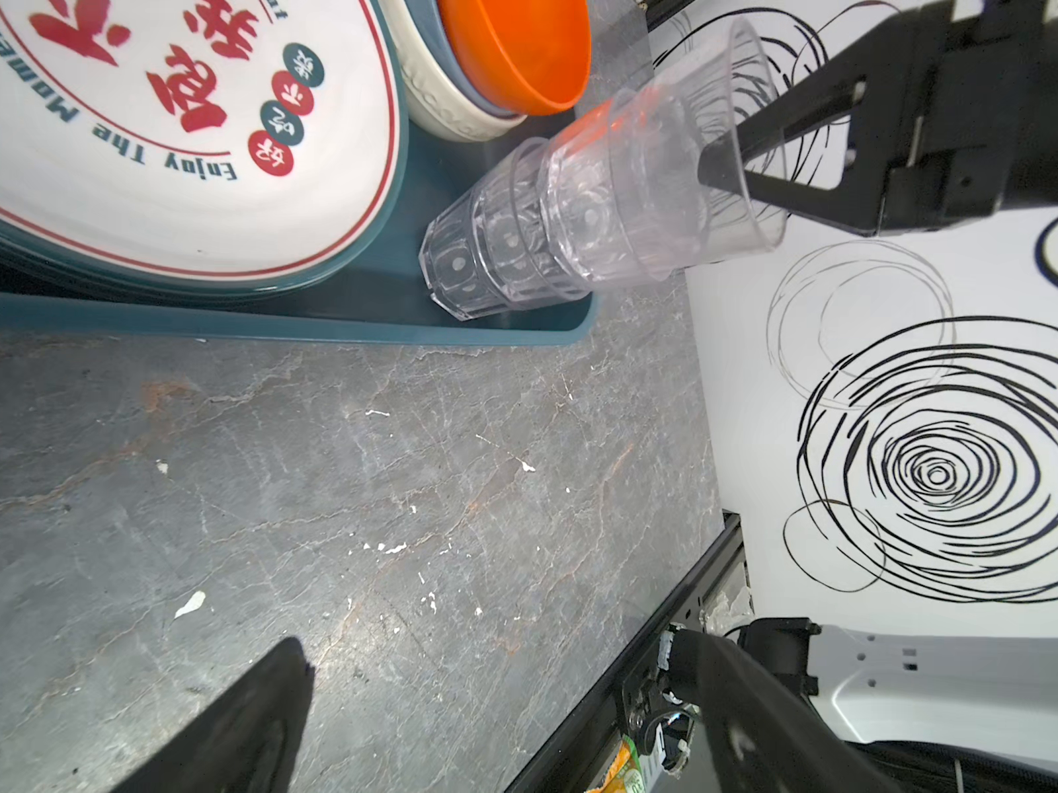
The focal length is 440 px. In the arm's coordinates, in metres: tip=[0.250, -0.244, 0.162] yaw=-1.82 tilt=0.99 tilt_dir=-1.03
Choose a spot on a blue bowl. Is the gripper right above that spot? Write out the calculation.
Blue bowl: pixel (433, 31)
Where the gripper would land: (246, 570)
Gap right in the picture ≈ 0.038 m
Gap up in the picture ≈ 0.239 m
Picture right, in the arm's axes = (cos(yaw), sin(yaw)) = (cos(-1.82), sin(-1.82)) = (-0.247, -0.969)
Picture up, in the arm's axes = (-sin(yaw), cos(yaw)) = (0.969, -0.247)
Move = gap right × picture right + gap up × picture up = 0.038 × (-0.247, -0.969) + 0.239 × (0.969, -0.247) = (0.222, -0.096) m
Goal = tip + move = (0.250, -0.244) + (0.222, -0.096) = (0.472, -0.340) m
Length of the move = √(0.222² + (-0.096)²) = 0.242 m
Lined up (within 0.02 m)? 0.242 ≥ 0.02, so no
